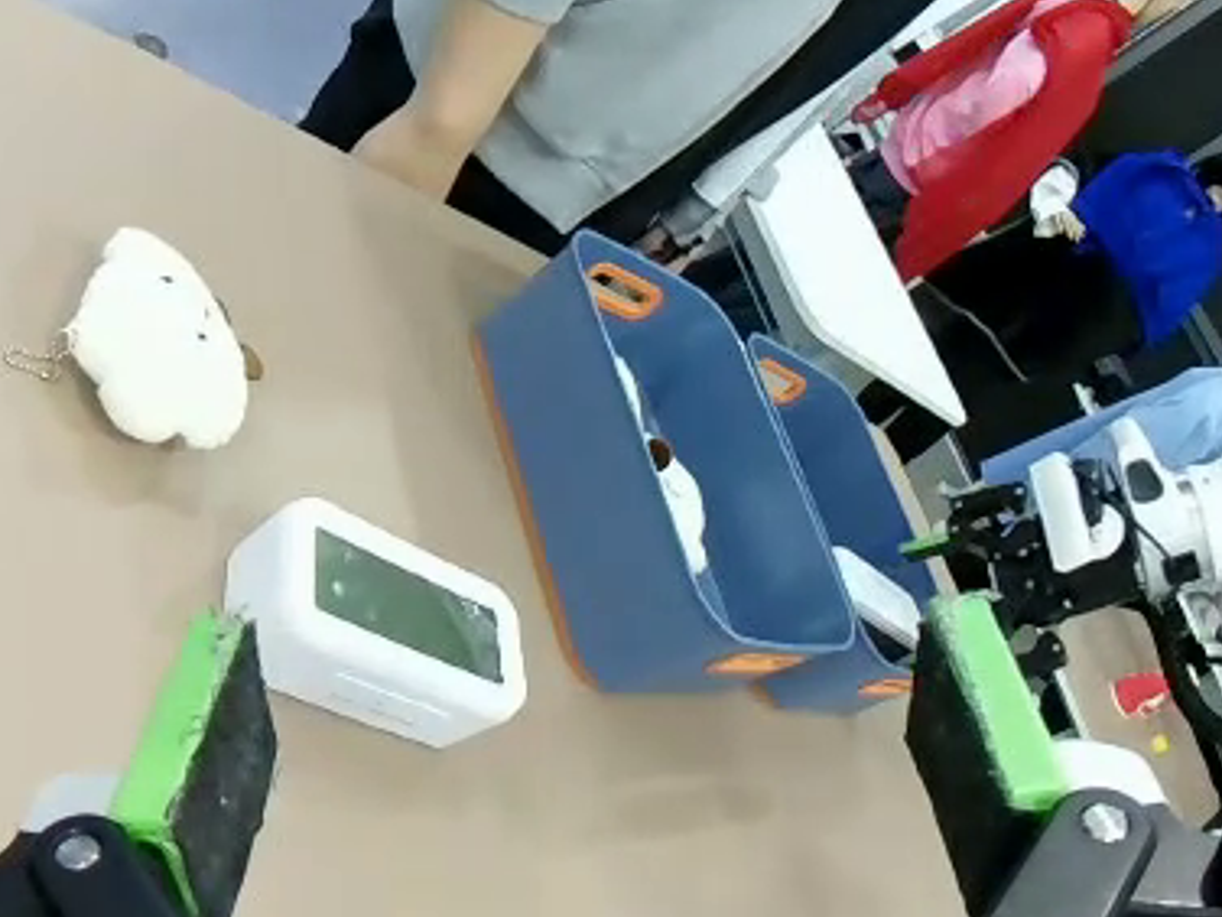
how wide the cream plush toy at [154, 343] is? Answer in a sentence.
Answer:
Edge to edge, the cream plush toy at [154, 343] spans 3.6 inches.
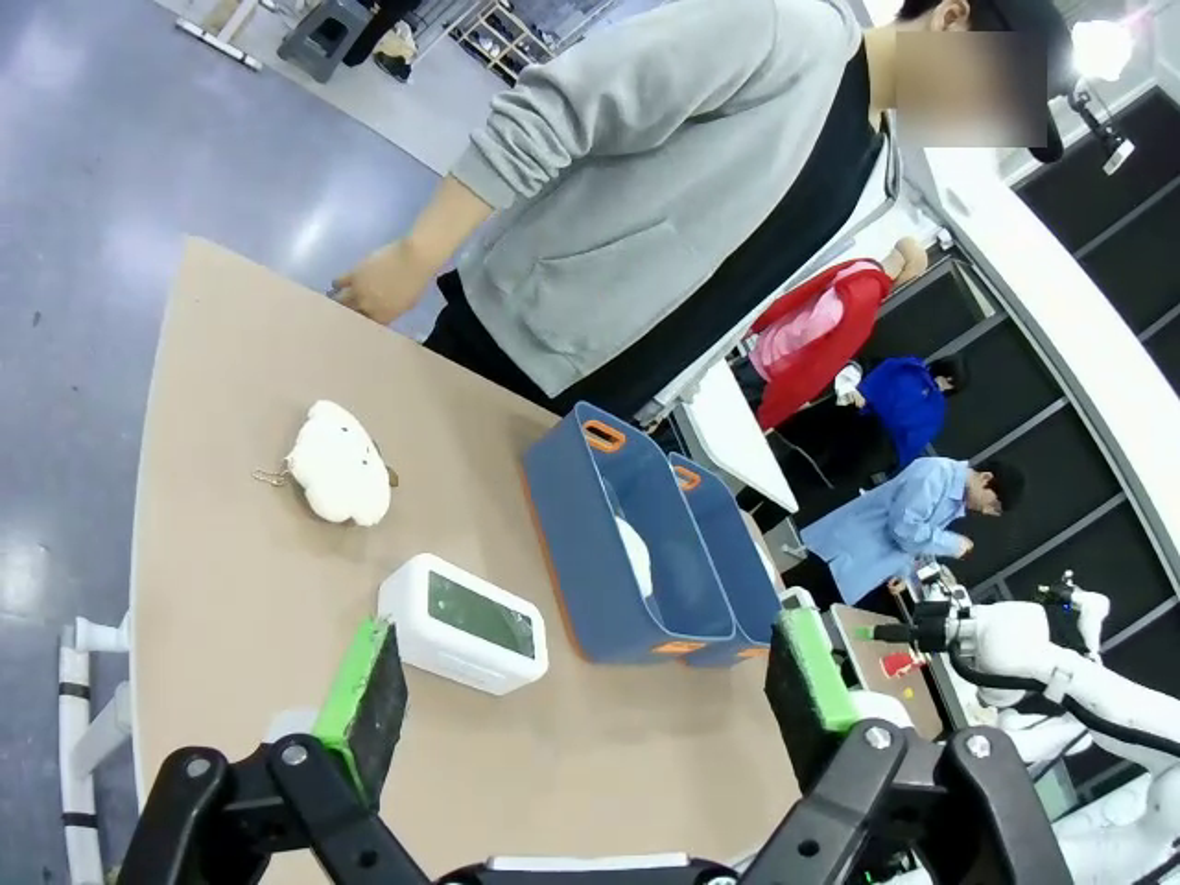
how wide the white toy at [338, 465] is? Answer in a sentence.
Answer:
Edge to edge, the white toy at [338, 465] spans 3.5 inches.
